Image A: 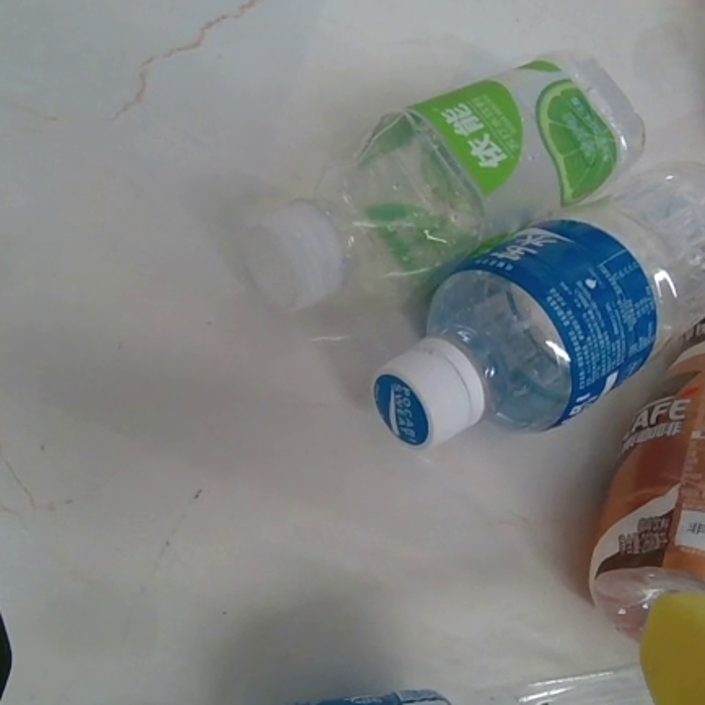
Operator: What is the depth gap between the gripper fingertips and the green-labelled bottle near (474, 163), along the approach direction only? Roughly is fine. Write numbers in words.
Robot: fifteen centimetres
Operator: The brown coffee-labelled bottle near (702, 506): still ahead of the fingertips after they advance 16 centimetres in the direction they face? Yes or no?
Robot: no
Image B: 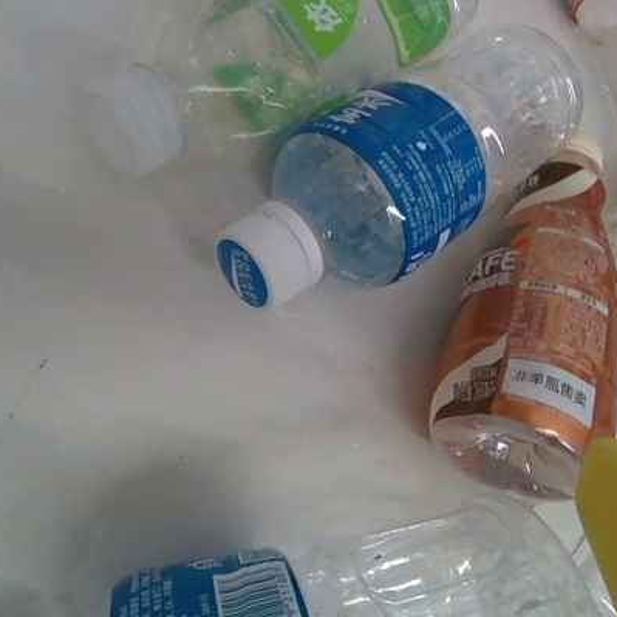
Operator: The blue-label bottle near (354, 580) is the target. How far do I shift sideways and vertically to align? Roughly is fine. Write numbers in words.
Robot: three centimetres right, twelve centimetres down
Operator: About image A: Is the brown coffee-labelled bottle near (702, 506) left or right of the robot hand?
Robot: right
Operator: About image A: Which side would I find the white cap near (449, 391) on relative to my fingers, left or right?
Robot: right
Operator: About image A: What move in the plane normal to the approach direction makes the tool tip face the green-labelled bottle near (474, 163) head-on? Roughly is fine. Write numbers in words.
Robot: five centimetres right, five centimetres up
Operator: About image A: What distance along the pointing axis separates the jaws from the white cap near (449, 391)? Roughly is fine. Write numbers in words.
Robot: ten centimetres
